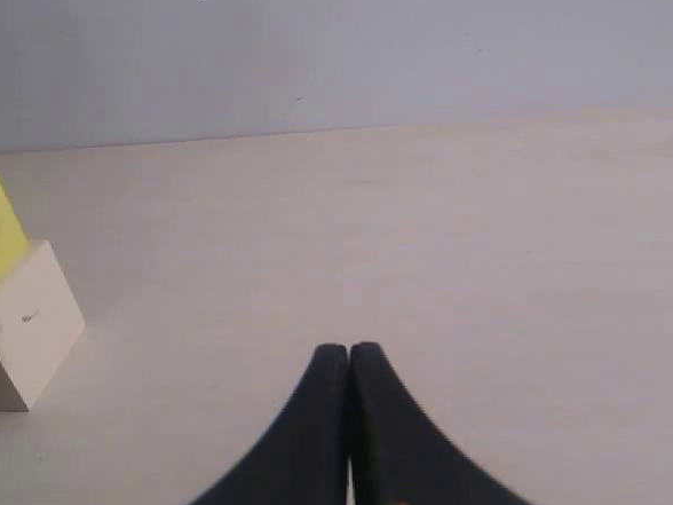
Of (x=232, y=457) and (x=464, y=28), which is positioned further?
(x=464, y=28)

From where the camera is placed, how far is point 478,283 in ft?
1.410

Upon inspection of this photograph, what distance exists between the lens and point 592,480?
297 mm

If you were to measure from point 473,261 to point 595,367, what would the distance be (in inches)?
5.00

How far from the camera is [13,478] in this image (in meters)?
0.336

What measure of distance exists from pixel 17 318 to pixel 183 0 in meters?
0.413

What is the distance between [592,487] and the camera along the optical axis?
29.4 cm

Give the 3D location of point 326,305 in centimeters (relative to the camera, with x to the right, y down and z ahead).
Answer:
(-0.7, 4.0, 42.9)

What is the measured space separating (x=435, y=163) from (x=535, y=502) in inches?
14.82

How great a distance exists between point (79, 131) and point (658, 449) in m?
0.707

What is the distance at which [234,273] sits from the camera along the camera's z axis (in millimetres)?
473

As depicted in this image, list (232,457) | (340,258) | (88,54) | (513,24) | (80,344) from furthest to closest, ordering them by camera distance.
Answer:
(88,54)
(513,24)
(340,258)
(80,344)
(232,457)

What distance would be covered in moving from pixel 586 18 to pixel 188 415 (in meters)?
0.560

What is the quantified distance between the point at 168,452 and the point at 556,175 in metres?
0.423

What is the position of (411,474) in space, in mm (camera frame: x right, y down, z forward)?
(9, 28, 72)

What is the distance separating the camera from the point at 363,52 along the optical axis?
0.640 metres

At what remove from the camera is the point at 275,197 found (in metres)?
0.573

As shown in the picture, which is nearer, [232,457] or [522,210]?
[232,457]

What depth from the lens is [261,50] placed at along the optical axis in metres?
0.648

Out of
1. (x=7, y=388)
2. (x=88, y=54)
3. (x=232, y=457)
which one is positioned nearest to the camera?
(x=232, y=457)

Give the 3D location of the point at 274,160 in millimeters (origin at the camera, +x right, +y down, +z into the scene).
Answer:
(-71, -105, 643)

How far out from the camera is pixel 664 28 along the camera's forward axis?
0.600 metres

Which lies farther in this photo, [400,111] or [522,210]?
[400,111]
